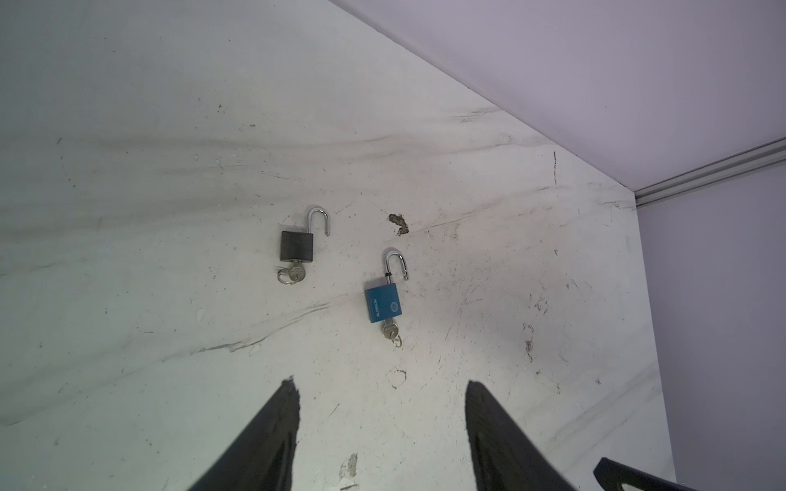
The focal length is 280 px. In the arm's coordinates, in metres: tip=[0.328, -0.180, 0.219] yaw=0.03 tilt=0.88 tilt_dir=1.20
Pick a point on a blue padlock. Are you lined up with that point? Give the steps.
Blue padlock: pixel (382, 304)
Going straight down, the gripper lands at: (295, 362)
Error right in the image ≈ 0.086 m
Error up in the image ≈ 0.053 m
Image right, in the arm's axes = (cos(yaw), sin(yaw)) = (cos(0.03), sin(0.03)) = (1.000, 0.030)
Image up, in the arm's axes = (-sin(yaw), cos(yaw)) = (-0.030, 1.000)
Move = error right * image right + error up * image up = 0.086 * (1.000, 0.030) + 0.053 * (-0.030, 1.000) = (0.084, 0.056) m
Goal = tip + move = (0.328, -0.180) + (0.084, 0.056) = (0.412, -0.124) m
Distance to move = sqrt(0.084^2 + 0.056^2) = 0.101 m
Lined up (within 0.02 m)? 0.101 >= 0.02, so no
